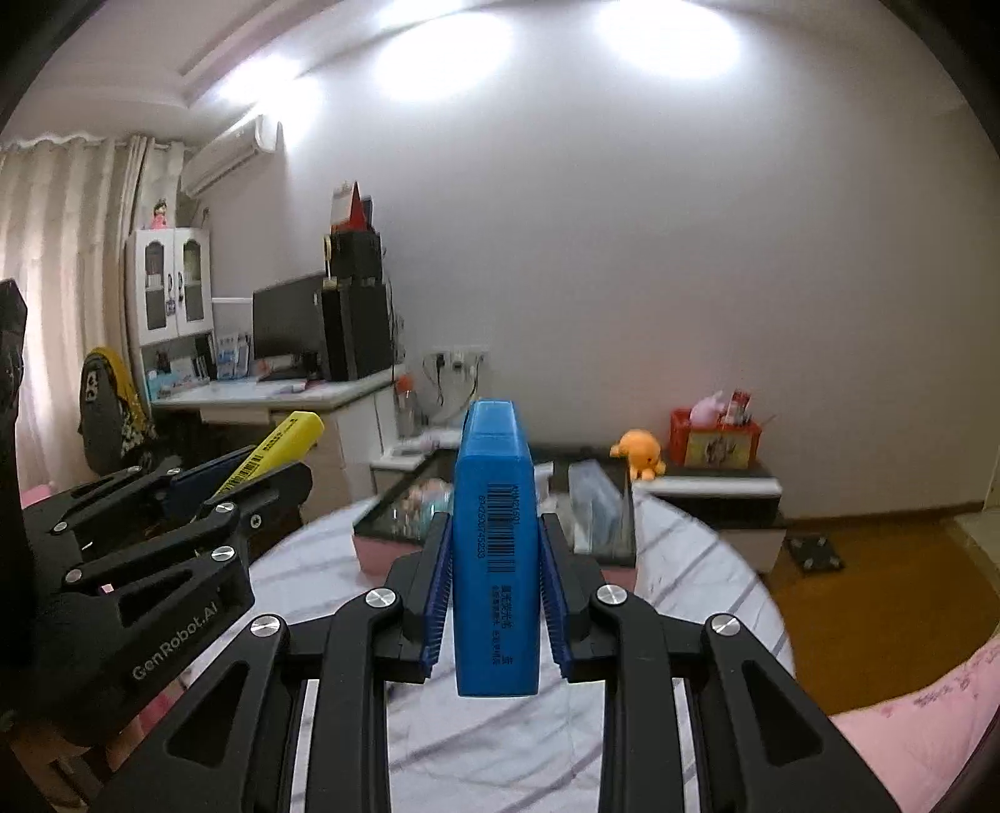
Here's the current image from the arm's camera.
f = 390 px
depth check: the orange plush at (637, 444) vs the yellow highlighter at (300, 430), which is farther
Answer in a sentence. Of the pair the orange plush at (637, 444) and the yellow highlighter at (300, 430), the one farther out is the orange plush.
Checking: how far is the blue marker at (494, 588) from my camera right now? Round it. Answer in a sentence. In camera coordinates, the blue marker at (494, 588) has a depth of 10 cm.
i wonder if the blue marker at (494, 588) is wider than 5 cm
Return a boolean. False
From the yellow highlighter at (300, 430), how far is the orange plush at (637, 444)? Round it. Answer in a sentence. The Euclidean distance from the yellow highlighter at (300, 430) to the orange plush at (637, 444) measures 118 cm.
